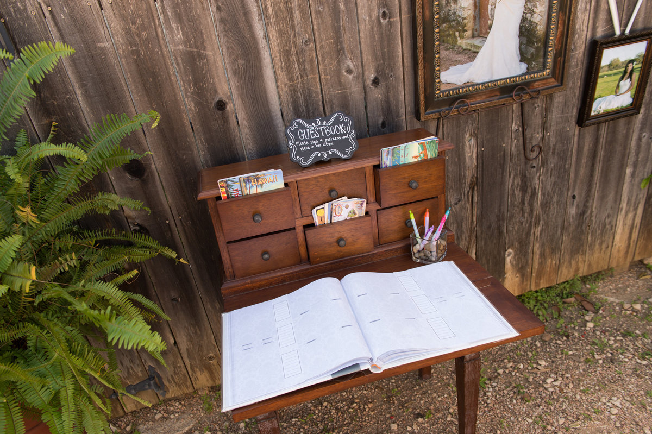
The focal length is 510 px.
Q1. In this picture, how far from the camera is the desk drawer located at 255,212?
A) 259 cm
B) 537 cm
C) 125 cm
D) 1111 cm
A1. C

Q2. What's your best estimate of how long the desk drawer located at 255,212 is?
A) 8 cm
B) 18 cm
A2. B

